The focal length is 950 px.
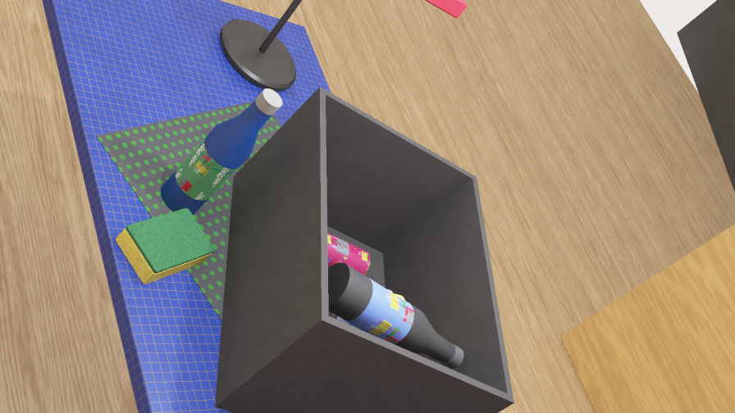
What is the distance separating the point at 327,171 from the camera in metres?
1.424

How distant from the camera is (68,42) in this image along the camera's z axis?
137.2cm

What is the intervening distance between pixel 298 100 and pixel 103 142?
453mm

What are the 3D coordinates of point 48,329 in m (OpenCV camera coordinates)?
(-0.630, 0.244, 1.871)

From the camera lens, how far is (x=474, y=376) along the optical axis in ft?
4.107

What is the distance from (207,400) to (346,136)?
43.2cm

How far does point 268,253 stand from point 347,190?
265 millimetres

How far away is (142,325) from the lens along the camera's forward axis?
1.165 meters

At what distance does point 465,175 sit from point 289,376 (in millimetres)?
472

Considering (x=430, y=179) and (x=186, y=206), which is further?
(x=430, y=179)

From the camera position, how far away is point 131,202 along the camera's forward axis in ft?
4.171

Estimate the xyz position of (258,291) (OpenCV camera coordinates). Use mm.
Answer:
(-138, 108, 1200)

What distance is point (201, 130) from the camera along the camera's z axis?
57.10 inches

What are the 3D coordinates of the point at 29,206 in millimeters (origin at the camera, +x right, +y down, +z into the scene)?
(-719, 1, 2013)

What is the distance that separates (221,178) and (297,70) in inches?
19.93

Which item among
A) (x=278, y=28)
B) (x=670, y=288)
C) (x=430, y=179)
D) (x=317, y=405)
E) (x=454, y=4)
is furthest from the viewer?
(x=670, y=288)

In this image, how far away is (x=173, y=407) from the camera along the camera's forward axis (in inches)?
44.29

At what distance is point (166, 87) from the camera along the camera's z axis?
1.457 meters

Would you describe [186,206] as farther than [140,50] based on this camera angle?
No

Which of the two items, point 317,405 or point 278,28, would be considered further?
point 278,28

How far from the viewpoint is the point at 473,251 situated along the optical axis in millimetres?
1368

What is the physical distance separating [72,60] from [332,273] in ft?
1.695

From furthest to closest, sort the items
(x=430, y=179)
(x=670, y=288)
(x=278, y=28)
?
(x=670, y=288) > (x=278, y=28) > (x=430, y=179)
